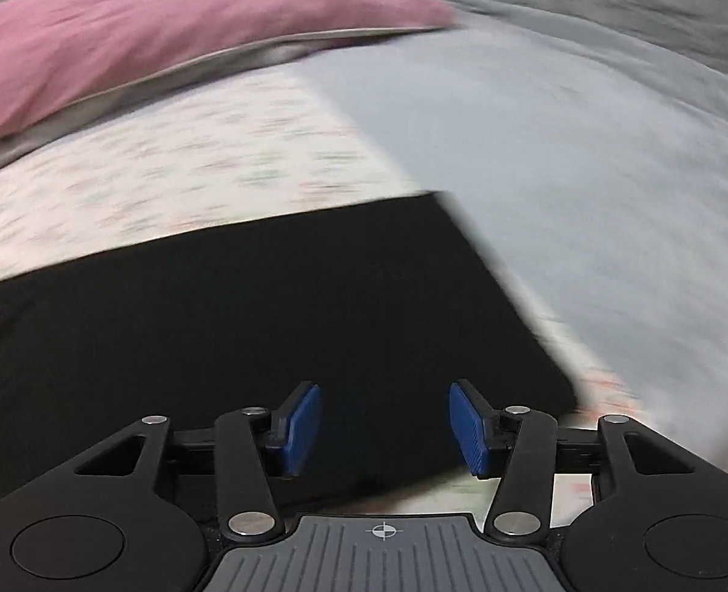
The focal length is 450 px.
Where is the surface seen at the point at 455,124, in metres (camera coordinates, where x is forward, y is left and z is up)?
(0.460, -0.098, 0.185)

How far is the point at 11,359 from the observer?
0.837ft

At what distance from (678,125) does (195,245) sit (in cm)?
55.5

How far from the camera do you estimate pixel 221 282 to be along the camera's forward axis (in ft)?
0.970

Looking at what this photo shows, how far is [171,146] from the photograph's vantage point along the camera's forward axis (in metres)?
0.510

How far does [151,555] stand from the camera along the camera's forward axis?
0.049 meters

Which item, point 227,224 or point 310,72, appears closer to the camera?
point 227,224

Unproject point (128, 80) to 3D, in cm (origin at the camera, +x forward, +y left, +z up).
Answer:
(65.1, 41.7, 37.1)

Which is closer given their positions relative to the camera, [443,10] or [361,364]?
[361,364]

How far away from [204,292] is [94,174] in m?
0.345

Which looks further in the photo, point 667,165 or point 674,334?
point 667,165

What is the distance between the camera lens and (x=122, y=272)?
1.038 feet

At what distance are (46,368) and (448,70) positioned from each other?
625mm

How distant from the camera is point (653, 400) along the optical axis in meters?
0.198

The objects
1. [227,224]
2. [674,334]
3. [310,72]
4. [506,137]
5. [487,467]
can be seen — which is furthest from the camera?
[310,72]

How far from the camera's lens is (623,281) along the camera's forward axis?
10.33 inches

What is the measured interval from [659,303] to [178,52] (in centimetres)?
78.9

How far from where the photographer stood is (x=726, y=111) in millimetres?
428

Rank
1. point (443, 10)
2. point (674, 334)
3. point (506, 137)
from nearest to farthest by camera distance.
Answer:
point (674, 334) → point (506, 137) → point (443, 10)

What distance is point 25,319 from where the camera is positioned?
28.5 cm

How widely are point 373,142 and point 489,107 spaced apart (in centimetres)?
16.4

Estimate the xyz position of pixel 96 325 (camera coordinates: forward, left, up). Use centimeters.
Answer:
(27.4, 18.6, -2.1)

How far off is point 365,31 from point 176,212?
0.603 meters
